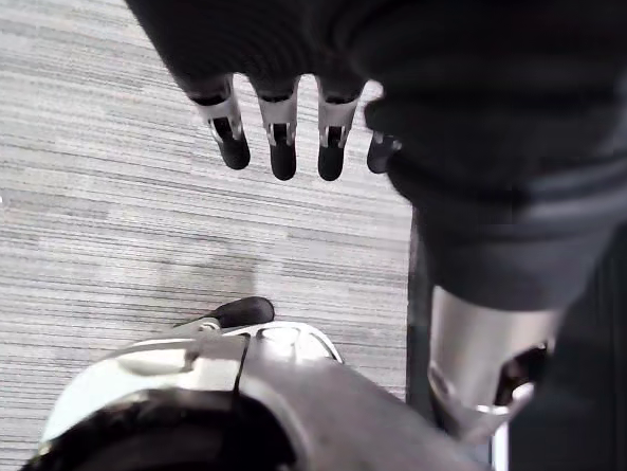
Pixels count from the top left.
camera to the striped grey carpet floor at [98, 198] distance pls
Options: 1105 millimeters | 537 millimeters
537 millimeters
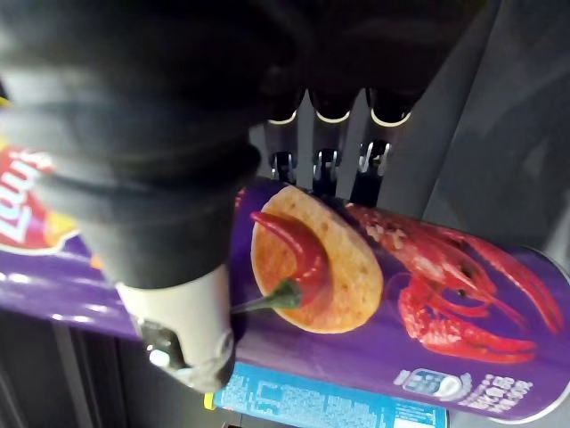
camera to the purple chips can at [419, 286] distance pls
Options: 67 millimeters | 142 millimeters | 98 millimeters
98 millimeters
